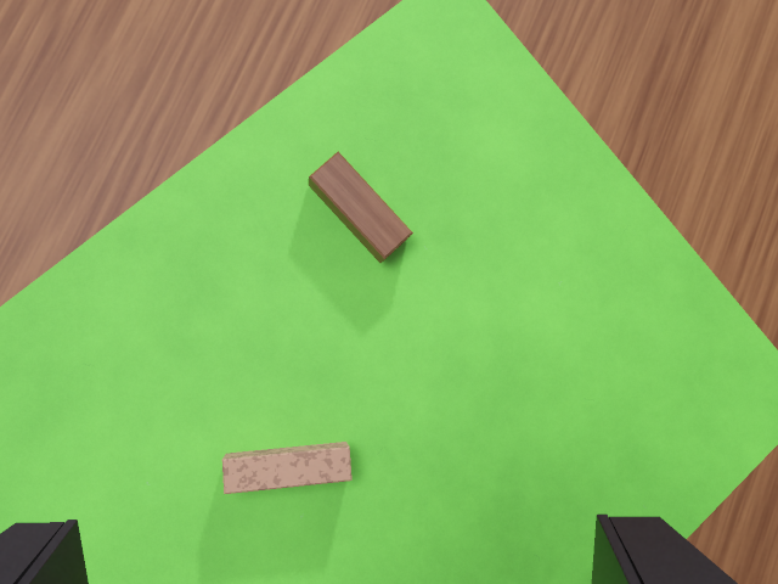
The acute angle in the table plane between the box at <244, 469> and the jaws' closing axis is 4°.
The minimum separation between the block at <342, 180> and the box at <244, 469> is 98 mm.
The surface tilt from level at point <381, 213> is 0°.
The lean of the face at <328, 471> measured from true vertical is 90°.
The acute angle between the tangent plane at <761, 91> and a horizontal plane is 0°.
